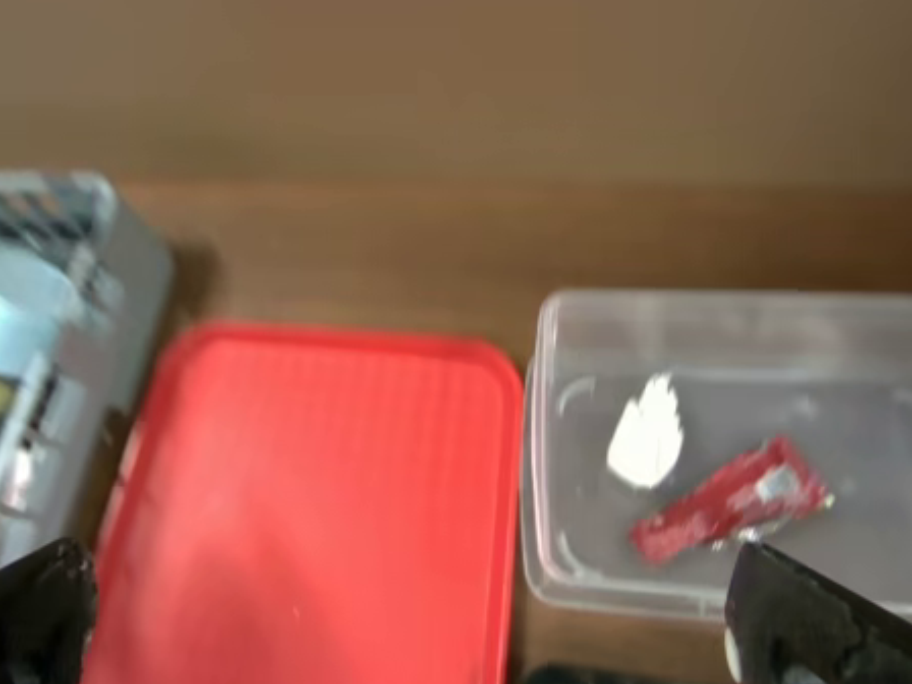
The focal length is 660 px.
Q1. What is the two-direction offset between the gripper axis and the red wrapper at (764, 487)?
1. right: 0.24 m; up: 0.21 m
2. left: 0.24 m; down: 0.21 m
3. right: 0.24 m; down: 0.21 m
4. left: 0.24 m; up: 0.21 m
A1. 3

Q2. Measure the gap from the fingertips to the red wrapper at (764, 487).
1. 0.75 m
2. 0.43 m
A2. 2

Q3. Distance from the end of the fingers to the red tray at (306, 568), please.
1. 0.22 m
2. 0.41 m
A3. 2

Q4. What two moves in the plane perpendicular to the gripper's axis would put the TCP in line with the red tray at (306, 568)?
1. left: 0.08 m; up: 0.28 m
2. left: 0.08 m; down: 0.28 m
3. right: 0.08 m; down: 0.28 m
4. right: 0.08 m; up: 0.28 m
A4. 2

